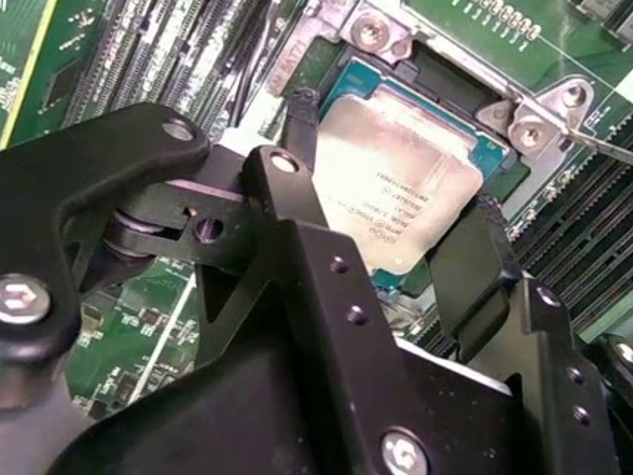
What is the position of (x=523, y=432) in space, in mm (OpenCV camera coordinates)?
(30, 28, 83)

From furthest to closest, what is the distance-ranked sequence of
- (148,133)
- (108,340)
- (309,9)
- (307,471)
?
(108,340)
(309,9)
(148,133)
(307,471)

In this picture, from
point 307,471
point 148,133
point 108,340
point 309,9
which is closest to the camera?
point 307,471

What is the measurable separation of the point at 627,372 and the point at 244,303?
0.071 meters

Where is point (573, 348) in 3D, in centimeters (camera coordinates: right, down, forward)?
(4.4, 1.9, 9.9)

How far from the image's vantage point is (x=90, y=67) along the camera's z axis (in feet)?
0.461

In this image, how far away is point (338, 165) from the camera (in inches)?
5.58

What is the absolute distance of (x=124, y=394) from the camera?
21.2cm

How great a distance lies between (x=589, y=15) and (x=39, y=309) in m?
0.126

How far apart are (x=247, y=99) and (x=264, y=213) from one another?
56 mm

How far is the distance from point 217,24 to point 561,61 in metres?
0.081

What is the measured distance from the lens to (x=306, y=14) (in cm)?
13.1

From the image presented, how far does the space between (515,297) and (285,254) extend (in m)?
0.057

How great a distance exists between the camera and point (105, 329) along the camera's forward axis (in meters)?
0.195

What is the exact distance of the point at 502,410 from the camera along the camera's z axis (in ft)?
0.286

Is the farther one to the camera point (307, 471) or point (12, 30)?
point (12, 30)

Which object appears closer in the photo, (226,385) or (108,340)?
(226,385)

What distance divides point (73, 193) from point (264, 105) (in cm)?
7.4

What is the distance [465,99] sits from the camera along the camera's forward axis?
5.56 inches

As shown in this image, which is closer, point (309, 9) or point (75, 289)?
point (75, 289)

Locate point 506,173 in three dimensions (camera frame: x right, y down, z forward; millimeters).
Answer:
(50, -17, 151)

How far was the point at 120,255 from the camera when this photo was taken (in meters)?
0.102

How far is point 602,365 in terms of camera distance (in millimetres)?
109
